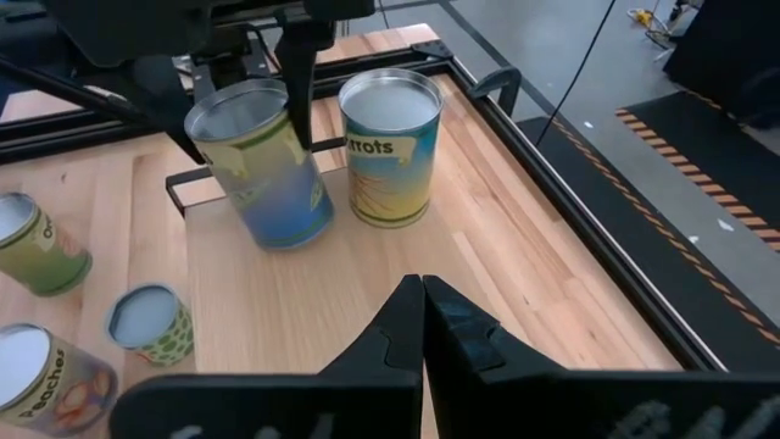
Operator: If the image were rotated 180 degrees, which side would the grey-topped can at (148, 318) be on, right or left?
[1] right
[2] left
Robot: 1
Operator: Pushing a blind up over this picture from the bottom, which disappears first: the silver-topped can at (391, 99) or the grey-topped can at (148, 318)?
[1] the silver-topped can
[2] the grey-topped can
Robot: 2
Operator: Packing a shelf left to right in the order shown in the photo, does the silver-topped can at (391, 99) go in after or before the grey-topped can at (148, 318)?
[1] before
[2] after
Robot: 2
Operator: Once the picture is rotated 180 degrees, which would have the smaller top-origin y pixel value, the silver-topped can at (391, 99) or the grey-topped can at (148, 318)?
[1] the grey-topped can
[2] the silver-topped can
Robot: 1
